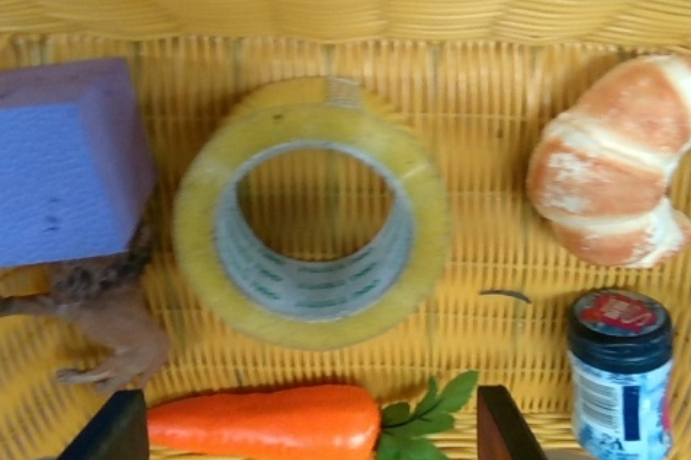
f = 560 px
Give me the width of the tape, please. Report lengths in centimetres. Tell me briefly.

That'd be about 11.0 centimetres.

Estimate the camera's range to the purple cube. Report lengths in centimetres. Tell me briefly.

19.1 centimetres.

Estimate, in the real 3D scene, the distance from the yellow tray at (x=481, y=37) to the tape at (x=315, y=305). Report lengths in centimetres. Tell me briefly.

My estimate is 13.8 centimetres.

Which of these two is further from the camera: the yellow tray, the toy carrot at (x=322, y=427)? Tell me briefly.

The toy carrot lies farther out.

